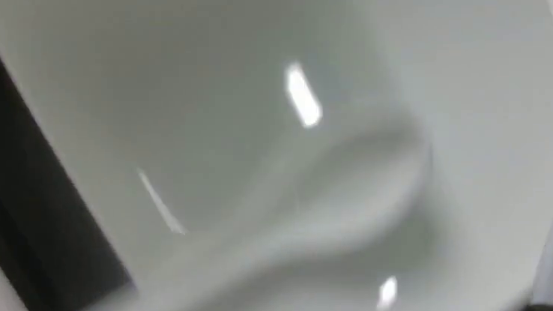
Operator: How far back from the lens is pixel (361, 268) in millimetres?
Robot: I'd say 303 mm.
Operator: I'd like the distance from the camera to pixel (508, 37). Give it in millimetres.
Robot: Approximately 306 mm.
Operator: what depth is pixel (199, 172) at
Give it in millimetres.
Robot: The depth is 284 mm.
Operator: Range to pixel (419, 261) in millimetres?
Robot: Close to 303 mm.
